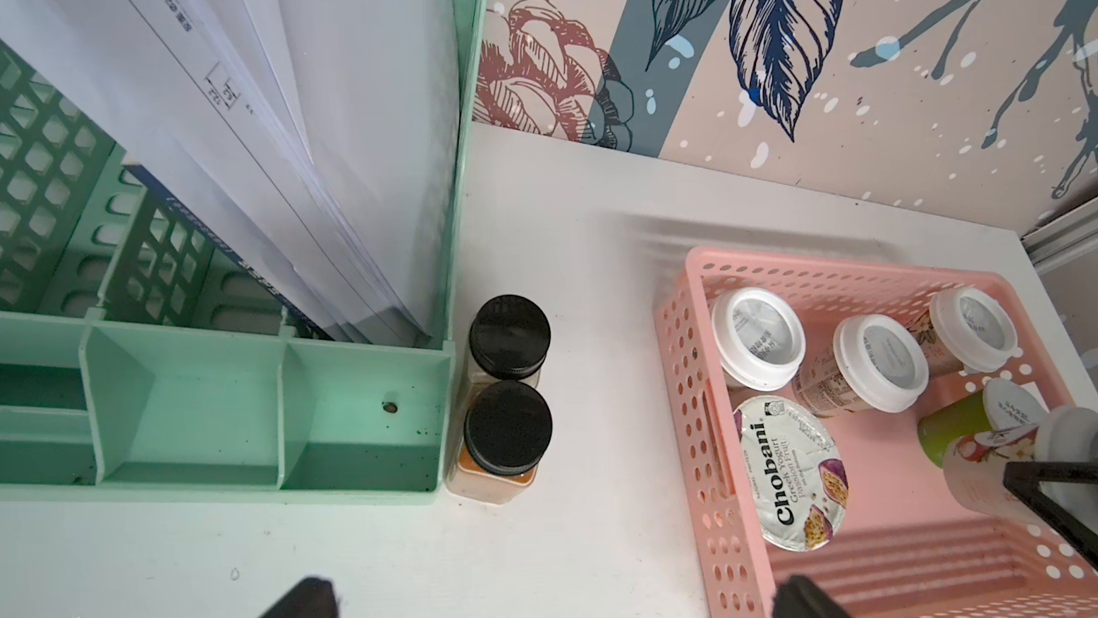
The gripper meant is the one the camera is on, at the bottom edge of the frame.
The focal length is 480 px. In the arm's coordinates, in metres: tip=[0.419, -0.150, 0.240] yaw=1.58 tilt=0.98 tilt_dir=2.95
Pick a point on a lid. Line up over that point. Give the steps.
Lid: at (510, 327)
Going straight down, the gripper lands at: (450, 594)
Gap right in the image: about 0.010 m
Gap up in the image: about 0.117 m
Image right, in the arm's axes = (cos(yaw), sin(yaw)) = (cos(1.58), sin(1.58)) = (-0.009, 1.000)
Image up, in the arm's axes = (-sin(yaw), cos(yaw)) = (-1.000, -0.009)
Move = gap right * image right + gap up * image up = 0.010 * (-0.009, 1.000) + 0.117 * (-1.000, -0.009) = (-0.117, 0.009) m
New position = tip + move = (0.419, -0.150) + (-0.117, 0.009) = (0.302, -0.141) m
Length of the move = sqrt((-0.117)^2 + 0.009^2) = 0.117 m
Lined up before moving (within 0.02 m)? 0.117 >= 0.02, so no
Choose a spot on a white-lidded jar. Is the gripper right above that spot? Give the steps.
White-lidded jar: at (759, 330)
Going straight down, the gripper lands at: (450, 594)
Gap right in the image: about 0.195 m
Gap up in the image: about 0.154 m
Image right, in the arm's axes = (cos(yaw), sin(yaw)) = (cos(1.58), sin(1.58)) = (-0.009, 1.000)
Image up, in the arm's axes = (-sin(yaw), cos(yaw)) = (-1.000, -0.009)
Move = gap right * image right + gap up * image up = 0.195 * (-0.009, 1.000) + 0.154 * (-1.000, -0.009) = (-0.156, 0.194) m
New position = tip + move = (0.419, -0.150) + (-0.156, 0.194) = (0.263, 0.044) m
Length of the move = sqrt((-0.156)^2 + 0.194^2) = 0.249 m
Lined up (within 0.02 m)? 0.249 >= 0.02, so no
